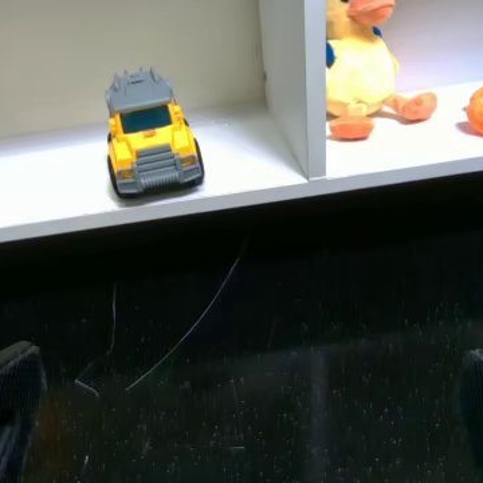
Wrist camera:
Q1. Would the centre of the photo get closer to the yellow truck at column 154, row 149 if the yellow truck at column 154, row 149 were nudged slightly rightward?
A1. Yes.

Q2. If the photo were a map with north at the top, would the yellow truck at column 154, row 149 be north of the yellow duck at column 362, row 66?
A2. No.

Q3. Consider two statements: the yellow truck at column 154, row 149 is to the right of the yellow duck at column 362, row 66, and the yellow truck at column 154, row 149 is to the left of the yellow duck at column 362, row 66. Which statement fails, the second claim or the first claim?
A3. The first claim.

